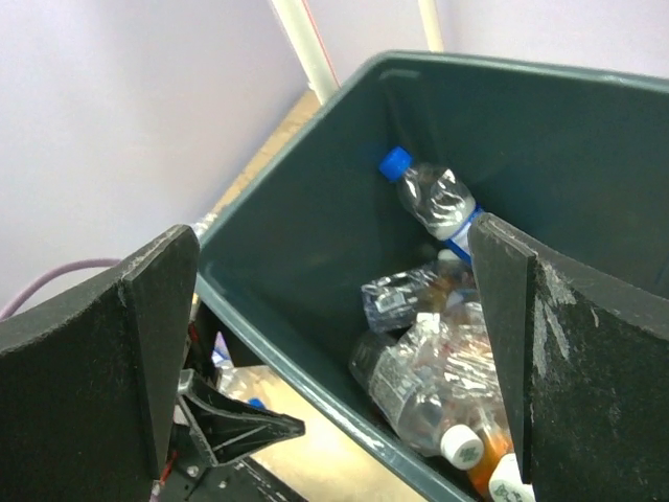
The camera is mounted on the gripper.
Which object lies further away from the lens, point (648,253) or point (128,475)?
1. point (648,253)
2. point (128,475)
1
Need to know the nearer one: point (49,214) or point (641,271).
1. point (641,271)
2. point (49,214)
1
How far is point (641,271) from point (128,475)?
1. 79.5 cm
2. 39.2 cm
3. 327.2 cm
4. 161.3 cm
2
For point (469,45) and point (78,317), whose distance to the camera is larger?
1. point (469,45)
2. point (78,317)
1
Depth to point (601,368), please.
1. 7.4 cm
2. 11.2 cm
1
